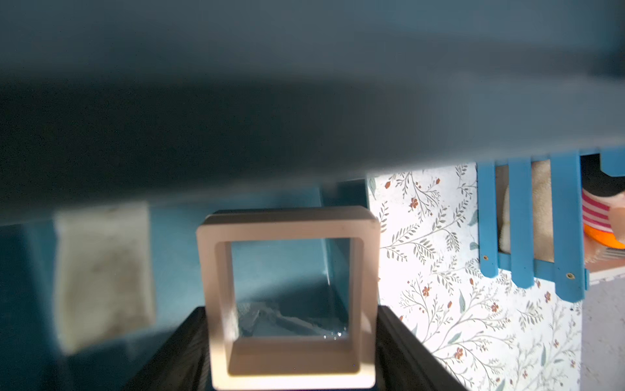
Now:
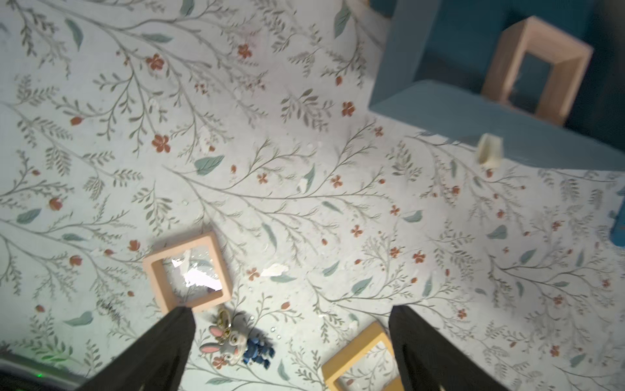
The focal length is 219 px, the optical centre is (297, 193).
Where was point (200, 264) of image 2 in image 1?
out of view
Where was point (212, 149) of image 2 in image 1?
out of view
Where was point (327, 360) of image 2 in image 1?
out of view
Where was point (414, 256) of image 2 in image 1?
out of view
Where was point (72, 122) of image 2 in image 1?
out of view
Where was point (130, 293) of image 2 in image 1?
out of view
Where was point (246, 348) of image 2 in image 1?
out of view
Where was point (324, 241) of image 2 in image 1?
out of view
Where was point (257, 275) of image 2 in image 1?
out of view
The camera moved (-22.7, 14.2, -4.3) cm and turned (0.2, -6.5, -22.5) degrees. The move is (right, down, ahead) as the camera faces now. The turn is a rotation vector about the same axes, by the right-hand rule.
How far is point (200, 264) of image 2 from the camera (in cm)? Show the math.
Same point in image 1: out of view, so can't triangulate
Depth ~ 23.9 cm
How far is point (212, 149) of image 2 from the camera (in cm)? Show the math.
Same point in image 1: out of view, so can't triangulate
Depth ~ 23.3 cm
